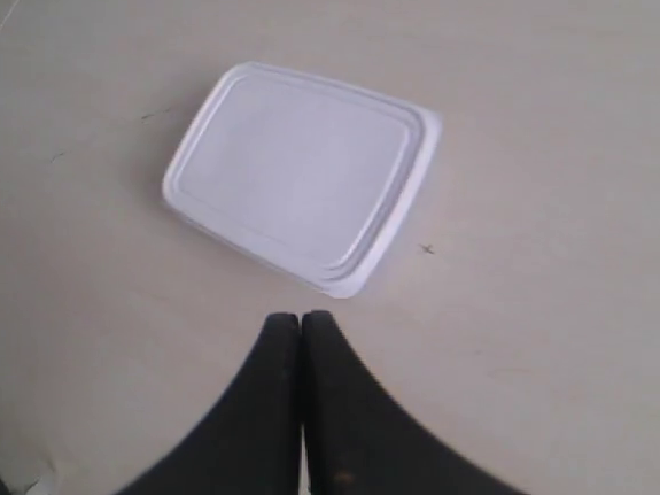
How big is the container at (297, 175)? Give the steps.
Actual span ≈ 13.4 cm
Edges: (254, 255), (343, 83)
Span in the image = √((343 - 254)² + (255 - 83)²) = 194 px
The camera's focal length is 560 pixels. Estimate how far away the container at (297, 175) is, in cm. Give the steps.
Depth = focal length × actual span / span in the image = 560 × 13.4 / 194 = 38.7 cm
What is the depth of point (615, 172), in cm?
35.0
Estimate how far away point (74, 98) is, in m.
0.639
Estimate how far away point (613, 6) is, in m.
0.392
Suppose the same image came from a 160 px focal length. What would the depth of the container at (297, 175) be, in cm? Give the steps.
Depth = focal length × actual span / span in the image = 160 × 13.4 / 194 = 11.1 cm
